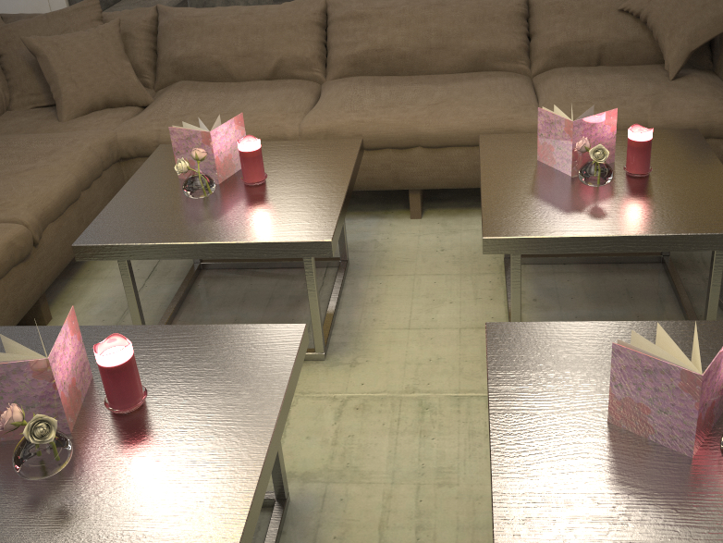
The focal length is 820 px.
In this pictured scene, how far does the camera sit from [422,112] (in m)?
2.74

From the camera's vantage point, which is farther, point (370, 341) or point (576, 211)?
point (370, 341)

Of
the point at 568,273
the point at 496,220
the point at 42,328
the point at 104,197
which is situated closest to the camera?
the point at 42,328

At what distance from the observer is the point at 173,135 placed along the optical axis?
7.56ft

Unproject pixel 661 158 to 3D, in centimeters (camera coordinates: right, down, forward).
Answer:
(83, -31, 222)

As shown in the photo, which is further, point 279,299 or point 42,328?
point 279,299

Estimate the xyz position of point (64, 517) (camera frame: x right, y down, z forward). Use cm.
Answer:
(-45, 37, 130)

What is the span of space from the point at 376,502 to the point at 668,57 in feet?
6.19

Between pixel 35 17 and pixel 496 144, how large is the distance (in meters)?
1.89

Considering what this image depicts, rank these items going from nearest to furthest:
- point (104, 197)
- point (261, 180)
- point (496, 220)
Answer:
point (496, 220) < point (261, 180) < point (104, 197)

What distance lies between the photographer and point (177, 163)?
2.20 metres

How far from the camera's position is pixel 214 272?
2.72 m

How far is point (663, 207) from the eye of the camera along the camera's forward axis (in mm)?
1978

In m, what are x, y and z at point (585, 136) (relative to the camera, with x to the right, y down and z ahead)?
(0.60, -0.36, 2.13)

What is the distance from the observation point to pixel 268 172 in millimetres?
2361

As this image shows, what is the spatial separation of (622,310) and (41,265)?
1669 mm

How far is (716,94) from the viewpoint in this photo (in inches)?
104

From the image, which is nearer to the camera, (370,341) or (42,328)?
(42,328)

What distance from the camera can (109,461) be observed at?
1392mm

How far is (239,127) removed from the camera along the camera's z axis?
7.73 feet

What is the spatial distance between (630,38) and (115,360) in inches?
89.3

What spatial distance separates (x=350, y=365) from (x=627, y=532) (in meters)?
1.14

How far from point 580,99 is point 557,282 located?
0.66 metres
